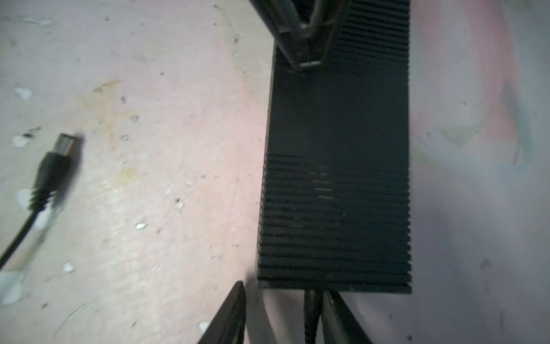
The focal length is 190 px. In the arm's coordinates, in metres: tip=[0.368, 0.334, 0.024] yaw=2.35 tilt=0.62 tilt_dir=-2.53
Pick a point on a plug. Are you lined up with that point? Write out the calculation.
Plug: pixel (311, 303)
Spot straight below the gripper: (275, 284)
Error right in the picture ~ 0.013 m
Error up in the picture ~ -0.001 m
Picture right, in the arm's axes = (cos(yaw), sin(yaw)) = (cos(2.35), sin(2.35)) = (-0.703, 0.711)
Picture up, in the arm's axes = (-sin(yaw), cos(yaw)) = (-0.711, -0.703)
Move = error right * picture right + error up * picture up = 0.013 * (-0.703, 0.711) + (-0.001) * (-0.711, -0.703) = (-0.008, 0.010) m
Target = tip + move = (0.368, 0.334) + (-0.008, 0.010) = (0.360, 0.344) m
Length of the move = sqrt((-0.008)**2 + 0.010**2) = 0.013 m
Lined up (within 0.02 m)? 0.013 < 0.02, so yes
